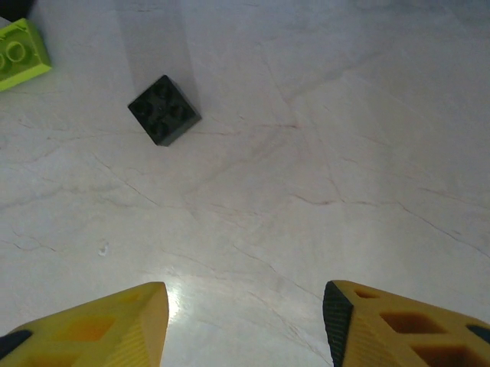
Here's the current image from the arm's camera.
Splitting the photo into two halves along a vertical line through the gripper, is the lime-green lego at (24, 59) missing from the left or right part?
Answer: right
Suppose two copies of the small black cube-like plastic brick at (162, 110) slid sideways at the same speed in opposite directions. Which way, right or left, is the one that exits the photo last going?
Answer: right
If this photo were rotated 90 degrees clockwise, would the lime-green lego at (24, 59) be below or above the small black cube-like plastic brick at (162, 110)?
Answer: above
